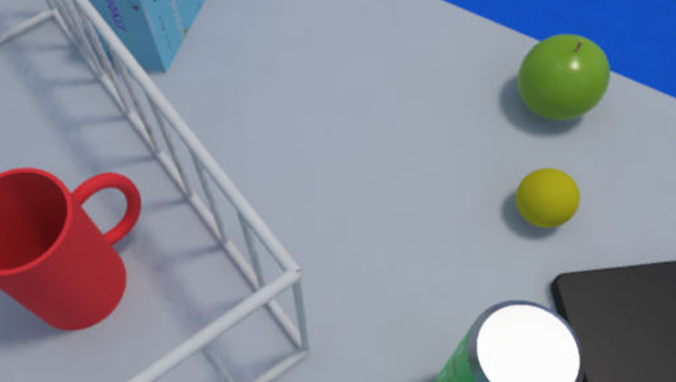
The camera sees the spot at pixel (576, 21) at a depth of 61.4 in.
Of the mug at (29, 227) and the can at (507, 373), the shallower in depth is the can.
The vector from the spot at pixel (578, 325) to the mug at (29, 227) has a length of 14.8 in.
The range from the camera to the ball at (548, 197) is 17.2 in.
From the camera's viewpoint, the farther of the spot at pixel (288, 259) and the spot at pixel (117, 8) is the spot at pixel (117, 8).
